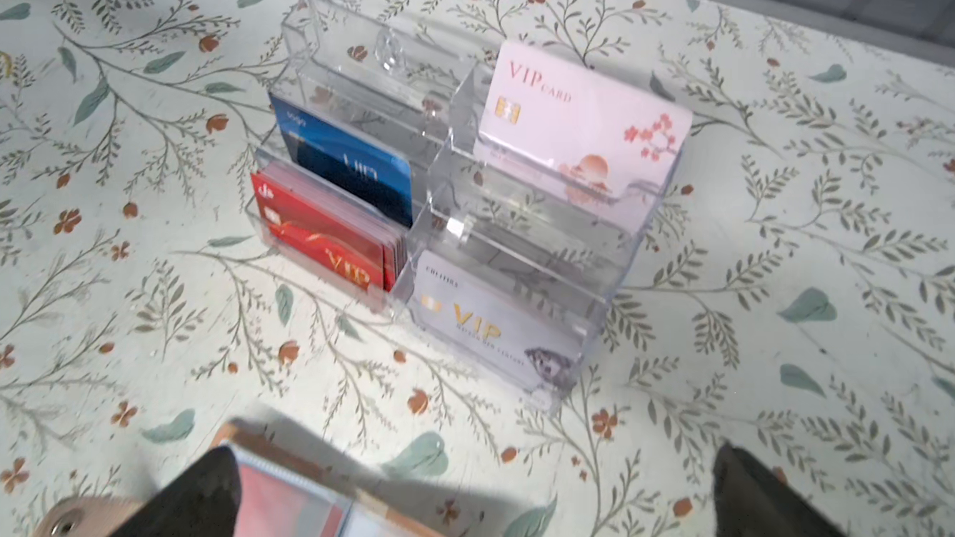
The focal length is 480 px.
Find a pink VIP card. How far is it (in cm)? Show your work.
Location: (591, 129)
Opposite edges: (488, 95), (669, 174)
Size in the image = sqrt((669 - 488)**2 + (174 - 95)**2) = 197 px
Physical size ~ 8.7 cm
Distance = focal length * physical size / size in the image = 480 * 8.7 / 197 = 21.2 cm
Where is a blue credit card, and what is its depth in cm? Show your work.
Location: (363, 168)
Opposite edges: (275, 116), (411, 196)
Size in the image = sqrt((411 - 275)**2 + (196 - 116)**2) = 158 px
Physical size ~ 8.6 cm
Distance = focal length * physical size / size in the image = 480 * 8.6 / 158 = 26.1 cm
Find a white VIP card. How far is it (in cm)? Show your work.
Location: (458, 305)
Opposite edges: (415, 278), (574, 377)
Size in the image = sqrt((574 - 415)**2 + (377 - 278)**2) = 187 px
Physical size ~ 8.9 cm
Distance = focal length * physical size / size in the image = 480 * 8.9 / 187 = 22.8 cm
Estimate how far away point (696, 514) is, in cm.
22.9
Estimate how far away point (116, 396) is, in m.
0.26
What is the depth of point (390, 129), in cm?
24.6
